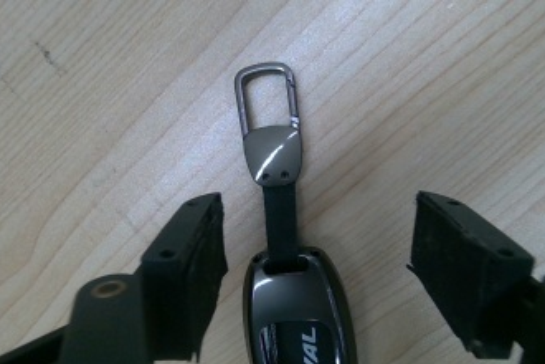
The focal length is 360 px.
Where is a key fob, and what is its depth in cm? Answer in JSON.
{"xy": [301, 336], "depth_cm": 13.5}
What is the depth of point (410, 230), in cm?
13.6
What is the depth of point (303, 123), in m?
0.132
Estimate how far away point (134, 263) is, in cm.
15.2
